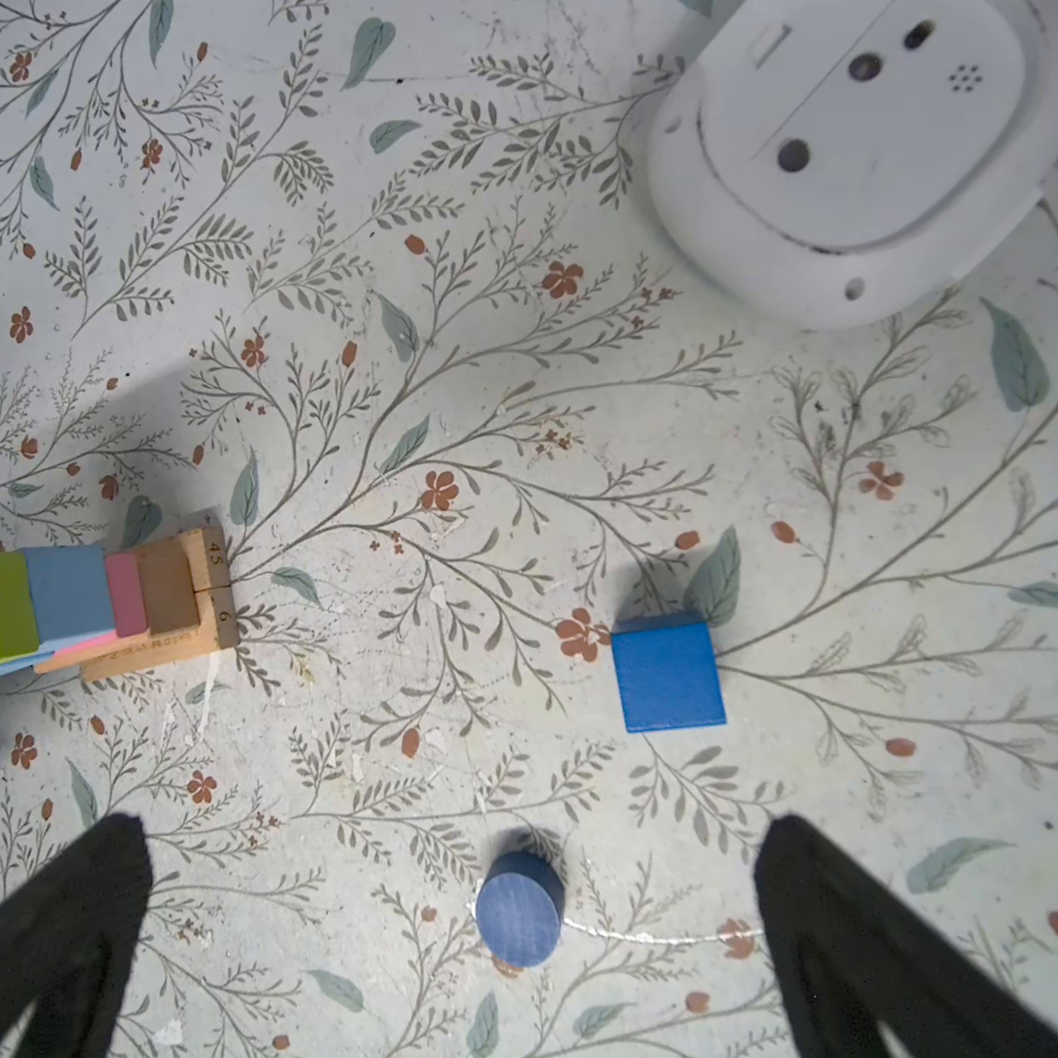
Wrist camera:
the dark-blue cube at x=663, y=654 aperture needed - 3.0 cm
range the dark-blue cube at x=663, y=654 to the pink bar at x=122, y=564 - 19.3 cm
